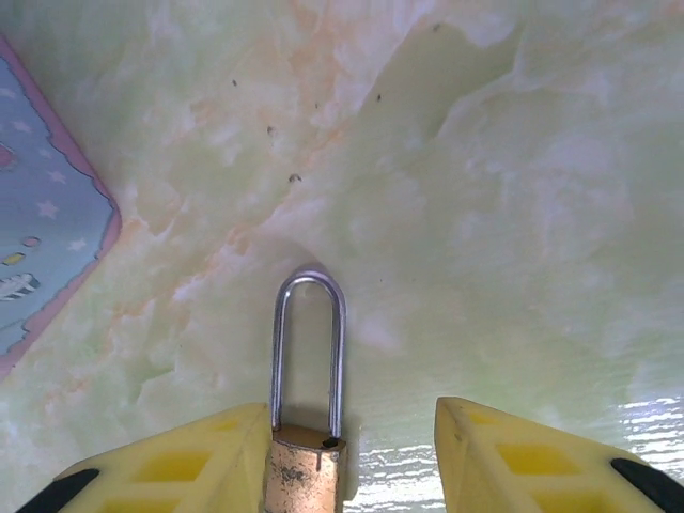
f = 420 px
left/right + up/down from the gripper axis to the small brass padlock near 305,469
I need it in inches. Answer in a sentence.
To center the small brass padlock near 305,469 on the tool axis, the gripper moves 0.6 inches left and 1.6 inches down.

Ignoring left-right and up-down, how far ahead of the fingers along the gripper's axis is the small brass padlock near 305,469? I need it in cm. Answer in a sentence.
The along-axis distance from the fingertips to the small brass padlock near 305,469 works out to 1.9 centimeters.

